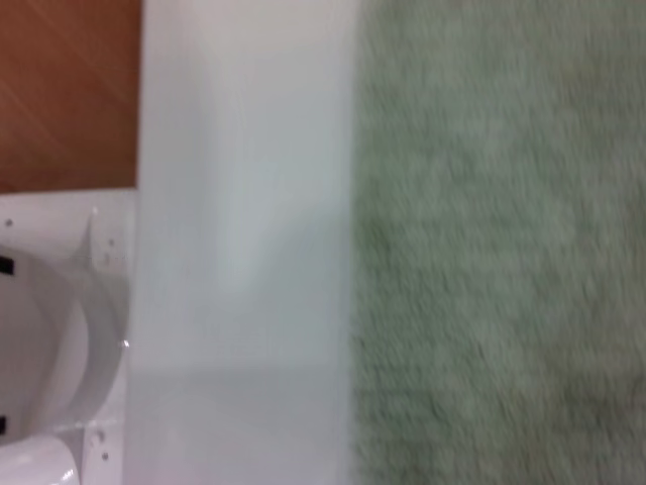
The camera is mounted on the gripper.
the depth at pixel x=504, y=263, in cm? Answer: 22.7 centimetres
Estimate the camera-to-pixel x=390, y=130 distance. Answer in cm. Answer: 23.6 centimetres
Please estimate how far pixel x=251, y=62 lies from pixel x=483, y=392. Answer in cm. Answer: 15.5 centimetres
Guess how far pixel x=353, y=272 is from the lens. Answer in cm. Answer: 23.1 centimetres
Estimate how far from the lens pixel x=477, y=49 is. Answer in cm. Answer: 23.7 centimetres
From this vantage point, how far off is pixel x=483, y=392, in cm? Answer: 22.3 centimetres
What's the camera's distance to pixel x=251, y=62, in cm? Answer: 24.5 centimetres
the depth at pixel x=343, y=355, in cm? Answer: 22.8 centimetres
